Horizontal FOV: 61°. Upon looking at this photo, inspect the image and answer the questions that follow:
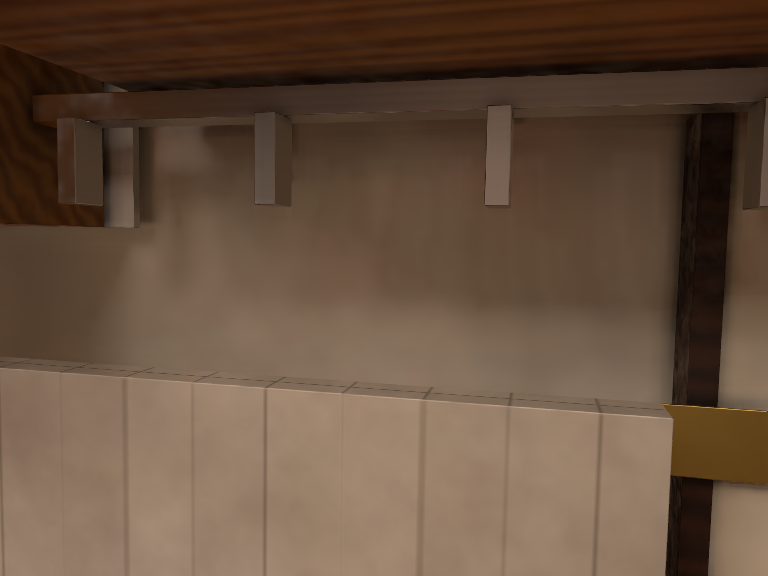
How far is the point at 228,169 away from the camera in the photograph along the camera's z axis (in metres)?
1.15

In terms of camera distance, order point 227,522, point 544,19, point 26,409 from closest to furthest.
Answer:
point 544,19 < point 227,522 < point 26,409

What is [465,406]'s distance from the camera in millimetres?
752

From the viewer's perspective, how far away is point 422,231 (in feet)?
3.52

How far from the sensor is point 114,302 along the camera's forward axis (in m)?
1.22

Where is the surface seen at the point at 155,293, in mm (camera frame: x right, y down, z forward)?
(-423, 10, 1196)

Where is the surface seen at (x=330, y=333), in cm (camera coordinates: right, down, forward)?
(-9.3, 7.9, 112.2)

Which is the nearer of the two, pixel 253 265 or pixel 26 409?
pixel 26 409

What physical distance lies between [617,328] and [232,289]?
25.85 inches

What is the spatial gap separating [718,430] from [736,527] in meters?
0.15

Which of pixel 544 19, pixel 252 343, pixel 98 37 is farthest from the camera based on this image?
pixel 252 343

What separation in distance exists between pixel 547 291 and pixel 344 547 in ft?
1.64

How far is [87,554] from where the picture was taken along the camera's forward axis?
0.89 metres

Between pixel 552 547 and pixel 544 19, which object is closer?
pixel 544 19

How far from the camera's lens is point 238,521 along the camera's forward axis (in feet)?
2.72

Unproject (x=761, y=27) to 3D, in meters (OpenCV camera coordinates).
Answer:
(0.368, -0.254, 0.630)

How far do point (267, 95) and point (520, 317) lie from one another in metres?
0.52

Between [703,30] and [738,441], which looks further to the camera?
[738,441]

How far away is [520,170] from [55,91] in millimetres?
733

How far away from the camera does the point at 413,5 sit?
58.8 centimetres

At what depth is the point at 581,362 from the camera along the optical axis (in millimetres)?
1028

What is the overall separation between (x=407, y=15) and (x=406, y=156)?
1.503ft

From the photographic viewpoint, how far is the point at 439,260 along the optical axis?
3.509ft
